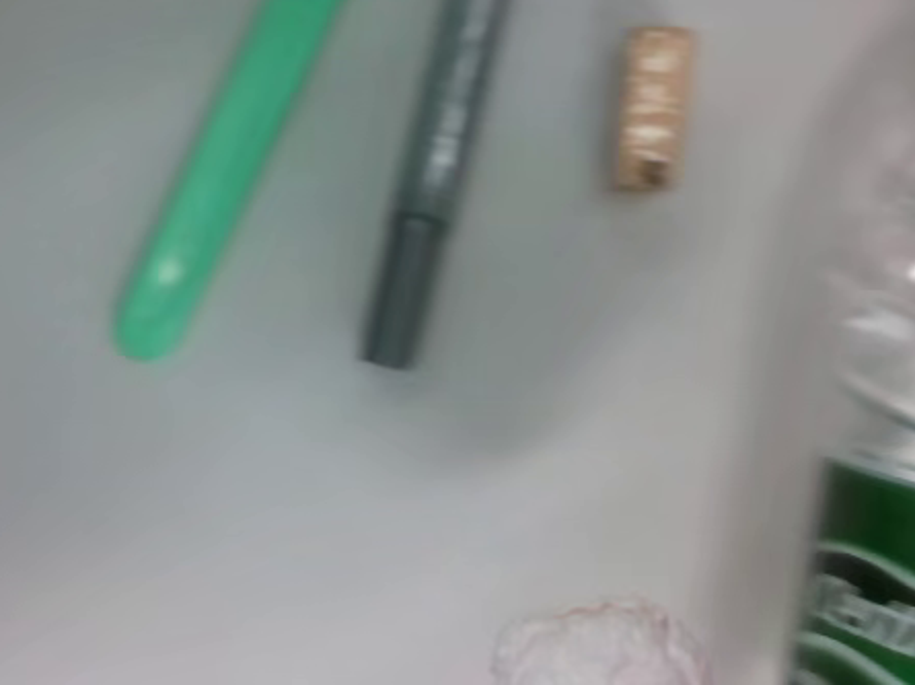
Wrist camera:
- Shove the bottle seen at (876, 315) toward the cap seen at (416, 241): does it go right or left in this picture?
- left
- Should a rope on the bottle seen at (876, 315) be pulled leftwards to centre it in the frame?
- yes
